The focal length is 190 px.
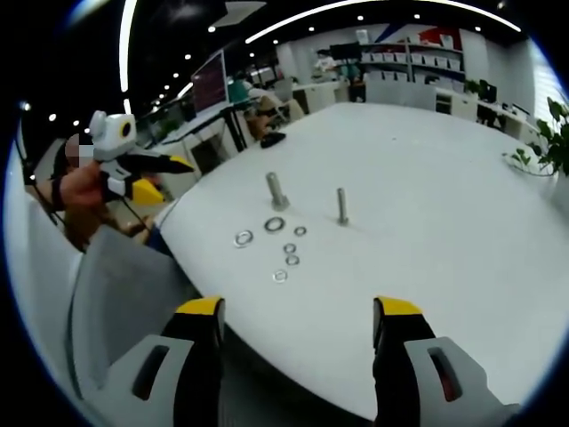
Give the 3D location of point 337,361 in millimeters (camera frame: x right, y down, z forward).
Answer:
(46, 142, 143)

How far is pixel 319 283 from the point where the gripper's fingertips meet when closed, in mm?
98

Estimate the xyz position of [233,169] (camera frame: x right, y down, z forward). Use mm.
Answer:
(-176, -147, 547)

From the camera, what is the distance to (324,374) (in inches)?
5.32

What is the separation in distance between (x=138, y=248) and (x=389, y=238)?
0.41 m

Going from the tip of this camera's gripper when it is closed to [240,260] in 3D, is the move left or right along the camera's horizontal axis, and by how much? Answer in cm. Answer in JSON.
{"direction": "left", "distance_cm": 8.1}

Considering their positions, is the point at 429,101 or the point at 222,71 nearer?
the point at 222,71

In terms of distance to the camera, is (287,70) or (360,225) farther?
(287,70)

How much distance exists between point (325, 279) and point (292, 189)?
21.4cm

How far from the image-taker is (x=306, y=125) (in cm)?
71.6

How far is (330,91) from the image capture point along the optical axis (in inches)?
93.53

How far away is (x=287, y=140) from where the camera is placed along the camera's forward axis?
614mm

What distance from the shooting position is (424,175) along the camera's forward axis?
310mm

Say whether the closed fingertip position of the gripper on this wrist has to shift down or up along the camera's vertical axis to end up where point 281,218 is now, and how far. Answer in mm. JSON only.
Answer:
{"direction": "up", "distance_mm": 60}

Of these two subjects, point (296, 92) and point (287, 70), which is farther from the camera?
point (287, 70)

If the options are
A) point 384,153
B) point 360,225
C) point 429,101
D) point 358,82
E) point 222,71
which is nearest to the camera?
point 360,225

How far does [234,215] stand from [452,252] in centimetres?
37.9

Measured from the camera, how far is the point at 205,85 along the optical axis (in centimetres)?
62.9

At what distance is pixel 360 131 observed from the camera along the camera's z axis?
55.0cm

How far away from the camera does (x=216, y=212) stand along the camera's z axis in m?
0.39

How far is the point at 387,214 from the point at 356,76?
3.12m

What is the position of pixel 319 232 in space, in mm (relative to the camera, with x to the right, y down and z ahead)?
(42, 22, 277)

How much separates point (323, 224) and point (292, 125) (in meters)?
0.63

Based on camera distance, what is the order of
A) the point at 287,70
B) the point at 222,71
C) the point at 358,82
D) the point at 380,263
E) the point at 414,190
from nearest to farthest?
1. the point at 380,263
2. the point at 414,190
3. the point at 222,71
4. the point at 358,82
5. the point at 287,70

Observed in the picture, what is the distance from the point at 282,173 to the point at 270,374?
39.8 centimetres

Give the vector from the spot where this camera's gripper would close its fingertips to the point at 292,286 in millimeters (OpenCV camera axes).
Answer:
(-2, 24, 96)

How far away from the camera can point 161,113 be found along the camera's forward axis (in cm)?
311.9
